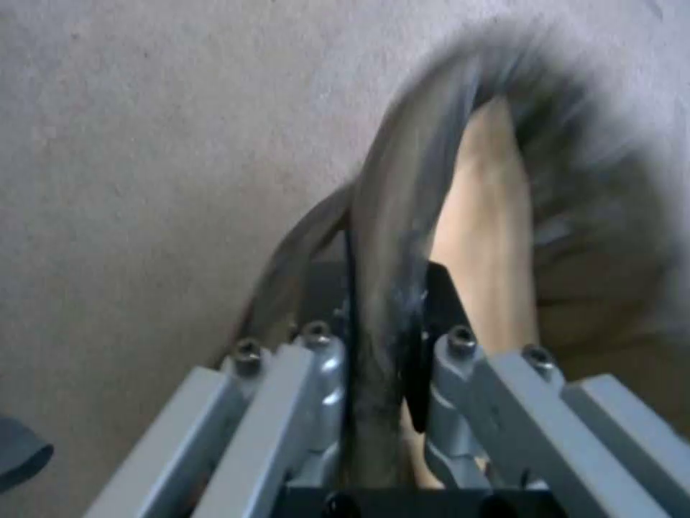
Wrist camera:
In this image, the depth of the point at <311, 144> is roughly 45.0 cm.
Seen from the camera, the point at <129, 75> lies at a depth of 38.0 cm.
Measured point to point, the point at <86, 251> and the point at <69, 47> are 16.7 cm apart.
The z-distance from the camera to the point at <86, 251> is 33.3 cm.
